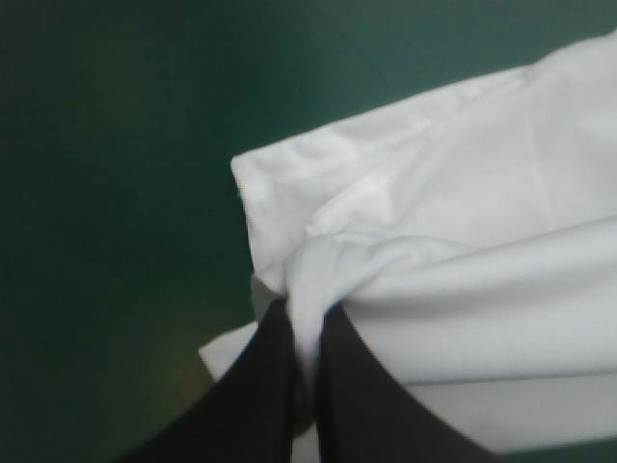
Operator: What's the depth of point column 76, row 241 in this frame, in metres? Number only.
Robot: 0.264
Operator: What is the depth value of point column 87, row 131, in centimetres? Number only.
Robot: 26.9
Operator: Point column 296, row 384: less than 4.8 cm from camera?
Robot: No.
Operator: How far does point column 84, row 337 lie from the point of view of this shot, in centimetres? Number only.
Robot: 25.7
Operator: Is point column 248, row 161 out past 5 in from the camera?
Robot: Yes.
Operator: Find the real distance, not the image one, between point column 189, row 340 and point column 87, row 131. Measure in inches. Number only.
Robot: 5.1
